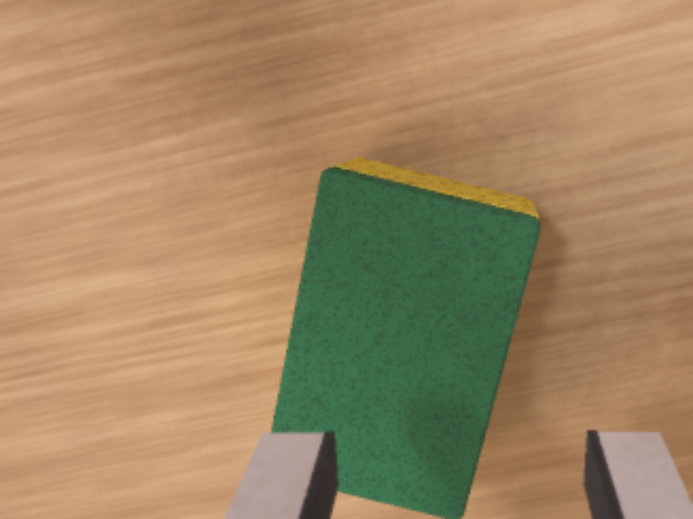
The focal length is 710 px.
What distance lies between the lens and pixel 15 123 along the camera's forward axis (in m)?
0.245

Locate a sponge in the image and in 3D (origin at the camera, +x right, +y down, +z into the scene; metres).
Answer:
(405, 329), at (0.016, 0.019, 0.192)

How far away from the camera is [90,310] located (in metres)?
0.255

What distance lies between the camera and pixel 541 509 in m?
0.237

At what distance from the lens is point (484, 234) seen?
0.182 meters

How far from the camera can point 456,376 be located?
19.2 centimetres

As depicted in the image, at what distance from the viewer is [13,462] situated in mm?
275

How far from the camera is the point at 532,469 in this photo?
0.234 meters
